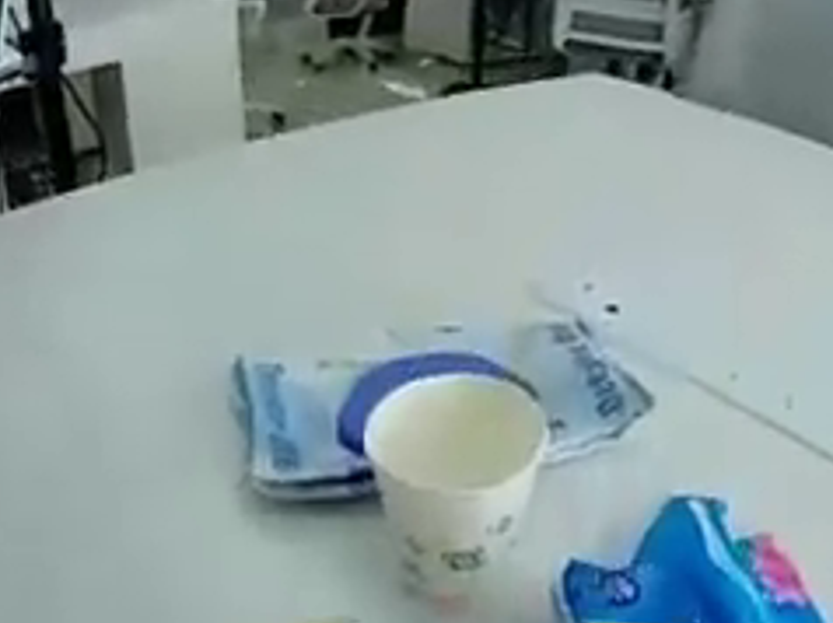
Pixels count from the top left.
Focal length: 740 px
[request] Is the cup broader than 0.031 m?
(A) Yes
(B) No
[reply] (A)
[request] The cup stays where it is. Does the blue wet-wipe pack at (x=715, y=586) need to be moved left or right to reach it?
(A) right
(B) left
[reply] (B)
[request] vertically in the picture, does the cup go down or up to reach the blue wet-wipe pack?
(A) down
(B) up
[reply] (A)
